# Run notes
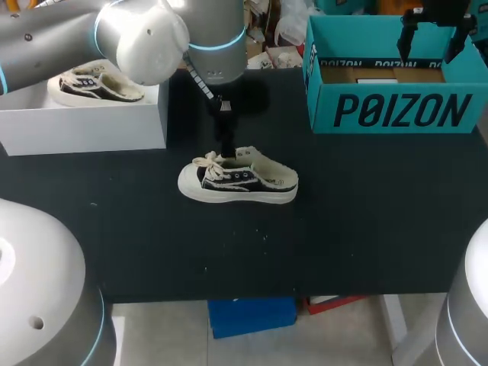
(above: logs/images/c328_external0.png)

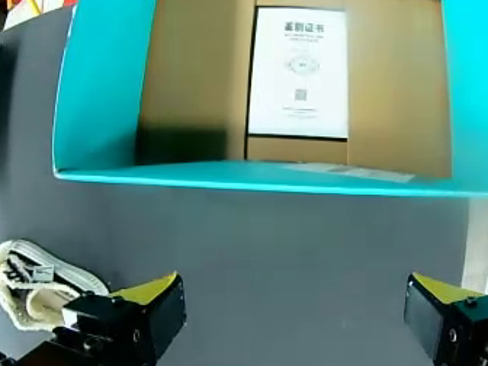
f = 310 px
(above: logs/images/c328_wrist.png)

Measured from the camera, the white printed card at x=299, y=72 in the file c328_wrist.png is 33.7 centimeters away.
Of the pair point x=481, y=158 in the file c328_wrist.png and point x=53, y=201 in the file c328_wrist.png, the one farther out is point x=53, y=201 in the file c328_wrist.png.
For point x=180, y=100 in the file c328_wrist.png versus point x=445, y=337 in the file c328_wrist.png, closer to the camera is point x=445, y=337 in the file c328_wrist.png.
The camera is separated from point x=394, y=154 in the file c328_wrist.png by 32.1 centimeters.
